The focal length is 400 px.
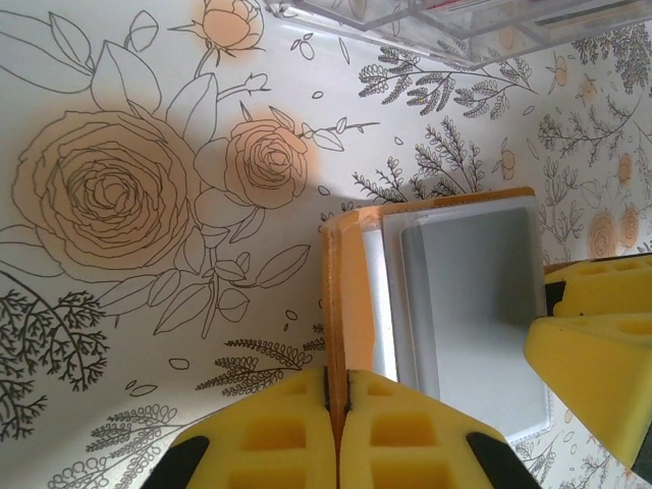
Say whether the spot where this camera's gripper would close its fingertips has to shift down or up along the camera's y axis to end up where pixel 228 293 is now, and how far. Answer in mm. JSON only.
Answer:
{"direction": "up", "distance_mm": 21}

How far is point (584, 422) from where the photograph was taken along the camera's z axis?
11.3 cm

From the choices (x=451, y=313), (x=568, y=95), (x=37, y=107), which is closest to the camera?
(x=37, y=107)

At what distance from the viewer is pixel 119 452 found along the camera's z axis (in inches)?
3.83

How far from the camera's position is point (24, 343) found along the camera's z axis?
0.086 metres

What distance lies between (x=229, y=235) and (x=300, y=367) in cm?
4.7

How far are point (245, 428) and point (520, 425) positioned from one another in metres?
0.125

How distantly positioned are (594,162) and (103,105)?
0.250m

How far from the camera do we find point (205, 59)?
10.5cm

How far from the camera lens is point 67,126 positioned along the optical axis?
0.292ft

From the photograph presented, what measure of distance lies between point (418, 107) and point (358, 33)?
0.035 metres

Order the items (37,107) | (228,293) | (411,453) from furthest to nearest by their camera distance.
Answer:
1. (228,293)
2. (37,107)
3. (411,453)

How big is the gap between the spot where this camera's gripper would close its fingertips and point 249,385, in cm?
3.4

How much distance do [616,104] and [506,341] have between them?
19.4cm

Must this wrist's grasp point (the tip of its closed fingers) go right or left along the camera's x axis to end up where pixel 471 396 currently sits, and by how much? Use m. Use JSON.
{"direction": "right", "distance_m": 0.048}

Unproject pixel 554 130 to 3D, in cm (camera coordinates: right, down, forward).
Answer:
(11.7, -5.9, 20.4)

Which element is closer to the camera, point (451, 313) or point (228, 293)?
point (228, 293)

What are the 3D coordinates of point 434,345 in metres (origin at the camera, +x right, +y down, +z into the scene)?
(0.035, 0.034, 0.133)

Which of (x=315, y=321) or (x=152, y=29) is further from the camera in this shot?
(x=315, y=321)

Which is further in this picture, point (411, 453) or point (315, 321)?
point (315, 321)

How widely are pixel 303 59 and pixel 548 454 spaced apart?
9.09 inches

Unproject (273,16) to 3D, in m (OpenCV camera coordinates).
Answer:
(-0.016, -0.067, 0.116)

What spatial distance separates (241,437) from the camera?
2.70 inches

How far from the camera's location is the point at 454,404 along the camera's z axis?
0.138m

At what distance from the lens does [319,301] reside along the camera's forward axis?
128 mm

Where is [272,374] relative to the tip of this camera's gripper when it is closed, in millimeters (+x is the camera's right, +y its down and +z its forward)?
(-19, 5, 26)

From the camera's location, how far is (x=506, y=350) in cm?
14.5
